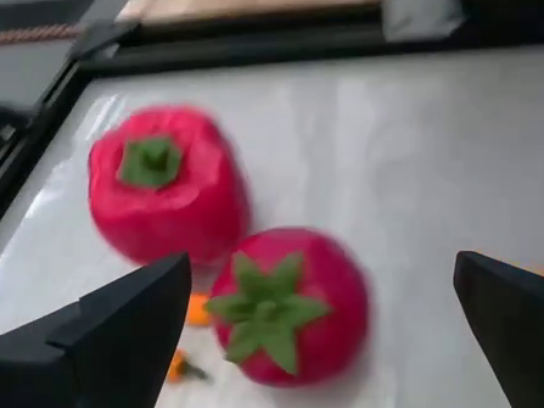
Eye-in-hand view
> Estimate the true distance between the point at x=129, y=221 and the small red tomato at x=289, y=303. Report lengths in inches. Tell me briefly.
3.1 inches or so.
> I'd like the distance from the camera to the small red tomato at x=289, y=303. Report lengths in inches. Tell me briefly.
Looks like 5.4 inches.
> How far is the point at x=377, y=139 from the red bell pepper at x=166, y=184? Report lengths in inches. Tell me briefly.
Straight line: 5.8 inches.
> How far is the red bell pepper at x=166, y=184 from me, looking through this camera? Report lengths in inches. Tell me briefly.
6.8 inches, roughly.
